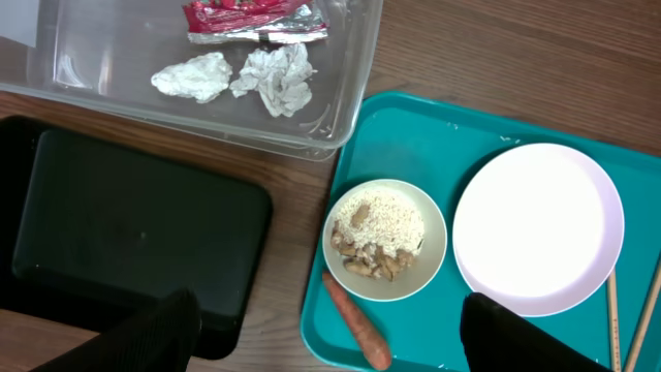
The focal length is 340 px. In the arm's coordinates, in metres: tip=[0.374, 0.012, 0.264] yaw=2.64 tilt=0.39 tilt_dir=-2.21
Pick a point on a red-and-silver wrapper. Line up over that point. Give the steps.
Red-and-silver wrapper: pixel (272, 21)
Spot straight below the gripper: (317, 200)
Offset right in the image ≈ -0.043 m
Offset up in the image ≈ 0.169 m
Image right, in the arm's axes = (cos(yaw), sin(yaw)) = (cos(2.64), sin(2.64)) = (-0.877, 0.481)
Image up, in the arm's axes = (-sin(yaw), cos(yaw)) = (-0.481, -0.877)
Move = offset right · image right + offset up · image up = -0.043 · (-0.877, 0.481) + 0.169 · (-0.481, -0.877) = (-0.044, -0.169) m
Target = tip + move = (0.374, 0.012) + (-0.044, -0.169) = (0.330, -0.157) m
Length of the move = √((-0.044)² + (-0.169)²) = 0.175 m
Already lined up (within 0.02 m)? 0.175 ≥ 0.02, so no
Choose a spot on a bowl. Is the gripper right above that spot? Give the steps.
Bowl: pixel (377, 289)
Spot straight below the gripper: (317, 200)
Offset right in the image ≈ 0.061 m
Offset up in the image ≈ -0.088 m
Image right, in the arm's axes = (cos(yaw), sin(yaw)) = (cos(2.64), sin(2.64)) = (-0.877, 0.481)
Image up, in the arm's axes = (-sin(yaw), cos(yaw)) = (-0.481, -0.877)
Move = offset right · image right + offset up · image up = 0.061 · (-0.877, 0.481) + (-0.088) · (-0.481, -0.877) = (-0.011, 0.107) m
Target = tip + move = (0.374, 0.012) + (-0.011, 0.107) = (0.363, 0.119) m
Length of the move = √((-0.011)² + 0.107²) = 0.108 m
Lined up (within 0.02 m)? 0.108 ≥ 0.02, so no
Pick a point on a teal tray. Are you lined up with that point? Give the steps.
Teal tray: pixel (423, 143)
Spot straight below the gripper: (317, 200)
Offset right in the image ≈ 0.114 m
Offset up in the image ≈ 0.062 m
Image right, in the arm's axes = (cos(yaw), sin(yaw)) = (cos(2.64), sin(2.64)) = (-0.877, 0.481)
Image up, in the arm's axes = (-sin(yaw), cos(yaw)) = (-0.481, -0.877)
Move = offset right · image right + offset up · image up = 0.114 · (-0.877, 0.481) + 0.062 · (-0.481, -0.877) = (-0.130, 0.000) m
Target = tip + move = (0.374, 0.012) + (-0.130, 0.000) = (0.244, 0.012) m
Length of the move = √((-0.130)² + 0.000²) = 0.130 m
Lined up (within 0.02 m)? 0.130 ≥ 0.02, so no
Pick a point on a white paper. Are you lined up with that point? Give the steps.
White paper: pixel (24, 29)
Spot straight below the gripper: (317, 200)
Offset right in the image ≈ -0.268 m
Offset up in the image ≈ 0.160 m
Image right, in the arm's axes = (cos(yaw), sin(yaw)) = (cos(2.64), sin(2.64)) = (-0.877, 0.481)
Image up, in the arm's axes = (-sin(yaw), cos(yaw)) = (-0.481, -0.877)
Move = offset right · image right + offset up · image up = -0.268 · (-0.877, 0.481) + 0.160 · (-0.481, -0.877) = (0.158, -0.269) m
Target = tip + move = (0.374, 0.012) + (0.158, -0.269) = (0.532, -0.257) m
Length of the move = √(0.158² + (-0.269)²) = 0.312 m
Lined up (within 0.02 m)? 0.312 ≥ 0.02, so no
